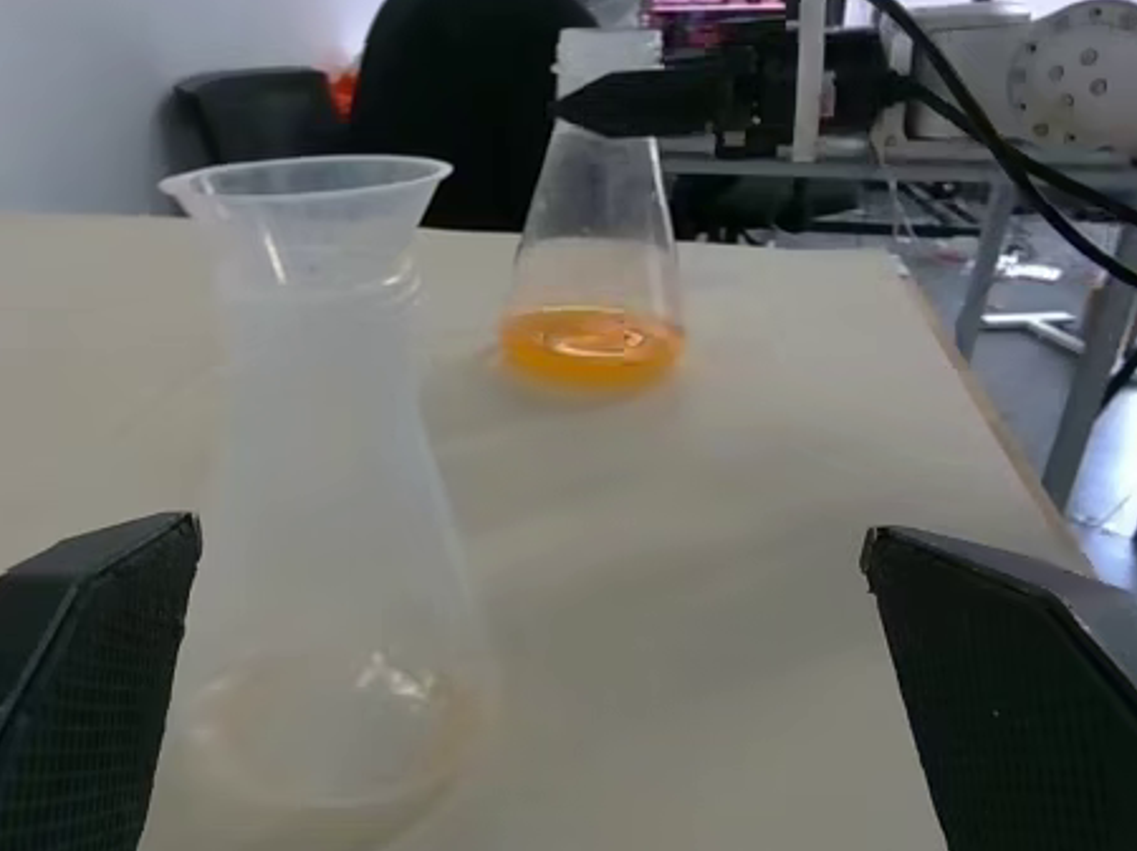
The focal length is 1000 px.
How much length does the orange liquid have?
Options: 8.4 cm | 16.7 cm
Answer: 8.4 cm
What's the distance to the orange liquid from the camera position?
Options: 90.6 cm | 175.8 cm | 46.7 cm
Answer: 46.7 cm
